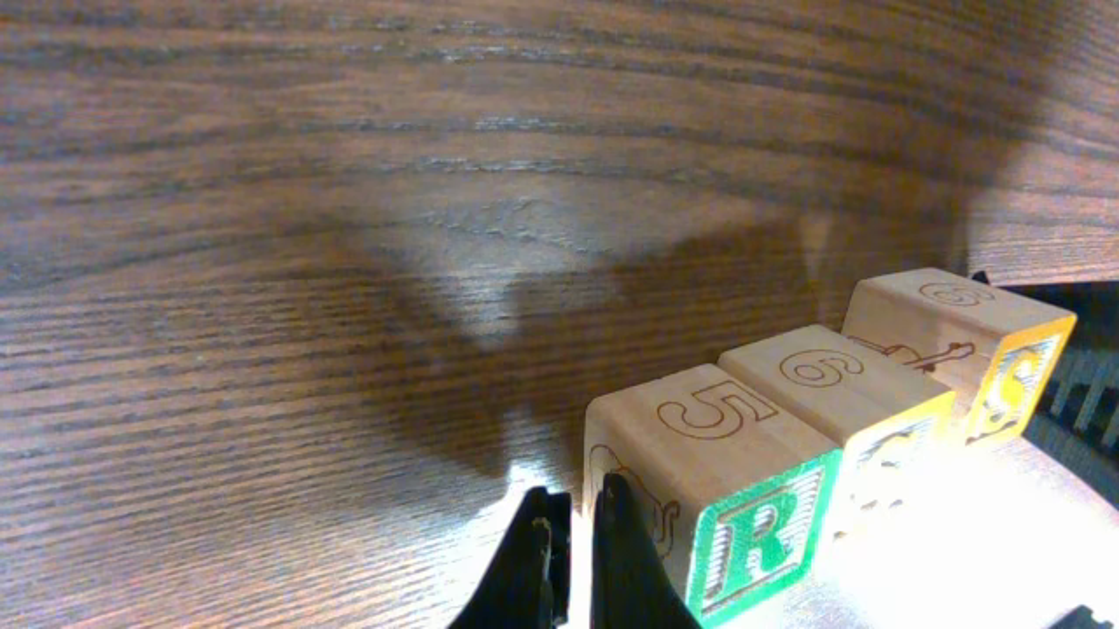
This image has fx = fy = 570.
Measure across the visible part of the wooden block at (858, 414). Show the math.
Physical size ≈ 3.7 cm
Edges: (804, 328), (907, 492)
Apparent size = sqrt((907 - 804)^2 + (492 - 328)^2) = 194 px
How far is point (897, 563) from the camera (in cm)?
21.3
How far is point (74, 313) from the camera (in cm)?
6.1
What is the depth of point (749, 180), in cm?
10.1
